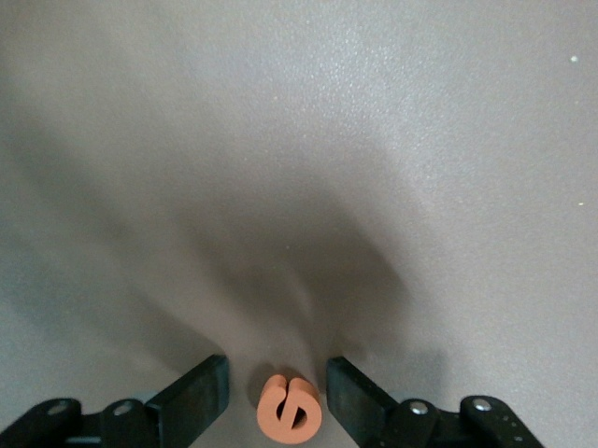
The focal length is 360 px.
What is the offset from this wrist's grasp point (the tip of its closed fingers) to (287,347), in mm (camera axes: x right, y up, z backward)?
(5, 16, 24)

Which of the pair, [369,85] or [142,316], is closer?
[369,85]

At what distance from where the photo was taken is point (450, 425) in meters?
0.10

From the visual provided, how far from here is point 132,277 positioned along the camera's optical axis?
137 millimetres

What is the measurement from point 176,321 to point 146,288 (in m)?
0.02

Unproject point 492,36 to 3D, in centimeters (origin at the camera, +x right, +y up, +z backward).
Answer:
(6.2, 6.2, -11.6)

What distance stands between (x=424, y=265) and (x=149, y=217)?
102mm

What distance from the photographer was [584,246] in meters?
0.13

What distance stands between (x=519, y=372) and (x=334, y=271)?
0.08m

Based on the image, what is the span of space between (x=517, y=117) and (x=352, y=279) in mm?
79

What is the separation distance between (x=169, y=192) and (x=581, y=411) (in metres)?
0.18

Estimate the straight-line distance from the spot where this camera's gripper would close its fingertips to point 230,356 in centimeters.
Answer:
3.1

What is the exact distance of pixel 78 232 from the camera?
0.442 feet

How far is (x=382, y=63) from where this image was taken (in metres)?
0.12

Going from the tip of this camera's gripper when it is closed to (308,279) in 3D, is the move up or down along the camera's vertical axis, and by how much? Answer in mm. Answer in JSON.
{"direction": "up", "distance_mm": 43}

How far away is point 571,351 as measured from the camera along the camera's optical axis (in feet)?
0.44

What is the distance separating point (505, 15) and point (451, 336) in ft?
0.37

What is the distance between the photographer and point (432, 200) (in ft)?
0.42

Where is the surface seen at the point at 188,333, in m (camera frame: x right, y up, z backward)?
(-0.044, -0.041, -0.141)

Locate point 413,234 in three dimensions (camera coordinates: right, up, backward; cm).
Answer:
(4.0, -0.2, -12.9)

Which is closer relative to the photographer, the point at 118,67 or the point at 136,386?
the point at 118,67

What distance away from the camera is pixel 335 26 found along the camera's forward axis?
0.12m

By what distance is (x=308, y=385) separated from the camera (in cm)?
13.8

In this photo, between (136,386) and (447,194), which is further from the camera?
(136,386)

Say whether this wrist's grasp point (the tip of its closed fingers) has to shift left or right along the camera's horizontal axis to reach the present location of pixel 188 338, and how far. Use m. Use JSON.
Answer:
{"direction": "left", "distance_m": 0.034}
